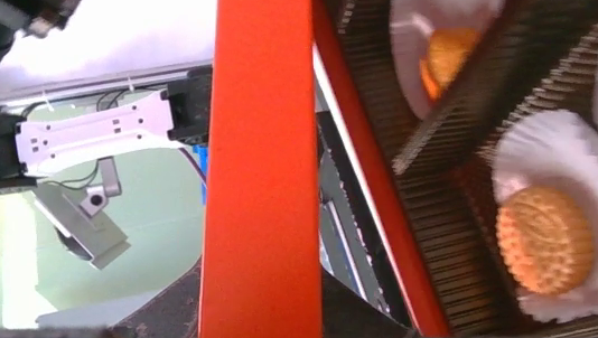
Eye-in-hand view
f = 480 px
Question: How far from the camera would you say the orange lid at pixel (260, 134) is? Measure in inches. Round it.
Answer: 3 in

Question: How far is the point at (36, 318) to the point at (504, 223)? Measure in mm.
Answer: 2548 mm

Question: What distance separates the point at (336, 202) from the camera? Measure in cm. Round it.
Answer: 52 cm

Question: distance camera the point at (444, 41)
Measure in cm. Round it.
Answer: 25 cm

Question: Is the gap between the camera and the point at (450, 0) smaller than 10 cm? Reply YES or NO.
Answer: NO

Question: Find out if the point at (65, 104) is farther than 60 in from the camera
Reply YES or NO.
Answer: NO

